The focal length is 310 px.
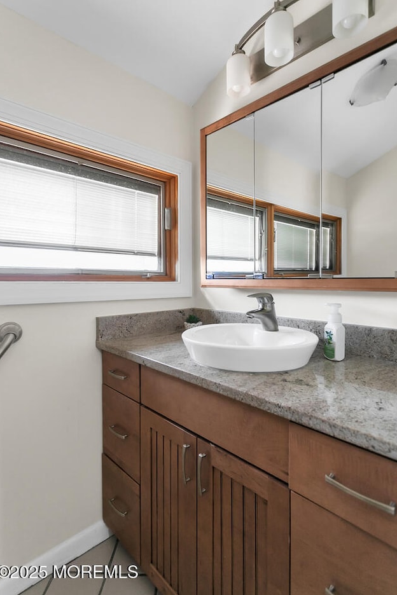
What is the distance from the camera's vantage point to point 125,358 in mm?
1213

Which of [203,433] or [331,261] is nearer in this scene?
[203,433]

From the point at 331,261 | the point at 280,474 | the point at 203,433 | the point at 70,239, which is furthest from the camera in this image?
the point at 70,239

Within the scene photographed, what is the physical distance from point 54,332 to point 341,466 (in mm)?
1086

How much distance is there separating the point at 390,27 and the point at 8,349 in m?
1.66

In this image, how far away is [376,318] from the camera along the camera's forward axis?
107 centimetres

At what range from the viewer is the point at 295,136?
123cm

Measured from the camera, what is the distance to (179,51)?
4.61ft

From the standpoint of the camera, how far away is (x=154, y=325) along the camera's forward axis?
1570mm

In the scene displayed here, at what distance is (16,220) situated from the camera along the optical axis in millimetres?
1208

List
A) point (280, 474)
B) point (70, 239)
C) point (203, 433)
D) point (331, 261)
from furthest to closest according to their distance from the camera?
point (70, 239) > point (331, 261) > point (203, 433) > point (280, 474)

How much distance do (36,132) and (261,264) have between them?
105 cm

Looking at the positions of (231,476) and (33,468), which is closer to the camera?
(231,476)

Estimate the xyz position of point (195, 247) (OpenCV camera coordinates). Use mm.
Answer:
(-20, -281, 1748)

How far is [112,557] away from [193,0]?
2283 mm

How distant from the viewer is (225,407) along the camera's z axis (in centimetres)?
84

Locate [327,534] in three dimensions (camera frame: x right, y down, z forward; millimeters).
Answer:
(255, 471, 623)

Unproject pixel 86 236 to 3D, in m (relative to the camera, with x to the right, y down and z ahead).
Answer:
(-0.50, -0.28, 1.40)

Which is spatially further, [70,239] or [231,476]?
[70,239]

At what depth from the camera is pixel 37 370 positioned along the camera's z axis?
3.99ft

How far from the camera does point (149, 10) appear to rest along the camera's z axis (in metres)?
1.22

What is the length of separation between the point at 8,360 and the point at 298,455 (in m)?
1.04

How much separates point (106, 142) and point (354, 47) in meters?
1.00
